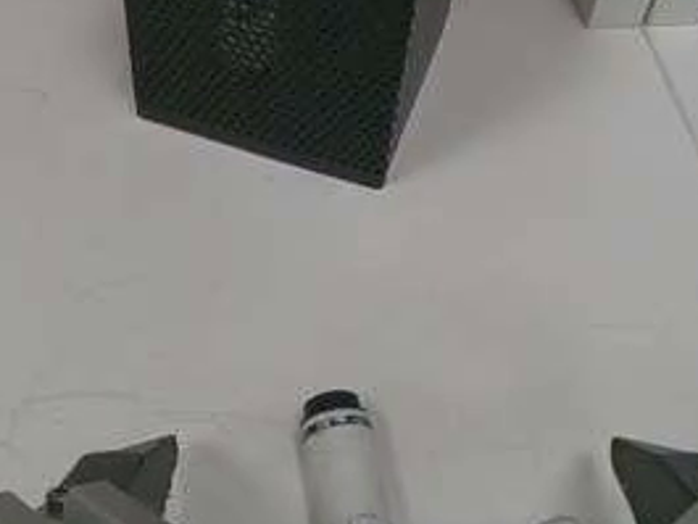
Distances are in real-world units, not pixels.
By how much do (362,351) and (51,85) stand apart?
0.12 m

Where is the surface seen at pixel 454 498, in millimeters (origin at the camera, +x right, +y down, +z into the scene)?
(23, 52, 229)

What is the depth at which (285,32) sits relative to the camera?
243mm

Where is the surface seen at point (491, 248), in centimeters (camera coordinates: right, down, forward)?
(3.7, -0.4, 26.8)

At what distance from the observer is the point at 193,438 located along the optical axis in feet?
0.76

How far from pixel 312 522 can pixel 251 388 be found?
0.03 metres

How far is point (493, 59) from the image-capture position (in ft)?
1.01

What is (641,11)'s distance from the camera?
315 mm

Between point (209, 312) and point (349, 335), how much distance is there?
1.34 inches

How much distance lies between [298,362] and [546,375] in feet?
0.19

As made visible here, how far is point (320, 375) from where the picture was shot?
243 millimetres

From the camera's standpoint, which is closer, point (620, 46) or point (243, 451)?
point (243, 451)

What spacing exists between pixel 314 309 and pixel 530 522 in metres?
0.07

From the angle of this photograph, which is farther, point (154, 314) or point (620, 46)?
point (620, 46)

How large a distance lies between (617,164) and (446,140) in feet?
0.16

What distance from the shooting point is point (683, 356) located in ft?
0.83

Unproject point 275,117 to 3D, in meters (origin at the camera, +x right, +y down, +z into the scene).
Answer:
(-0.019, -0.038, 0.266)

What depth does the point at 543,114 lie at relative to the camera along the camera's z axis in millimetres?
298

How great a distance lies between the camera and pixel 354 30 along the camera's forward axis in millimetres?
237

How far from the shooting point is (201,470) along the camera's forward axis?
228 millimetres

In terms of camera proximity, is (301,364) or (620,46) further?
(620,46)
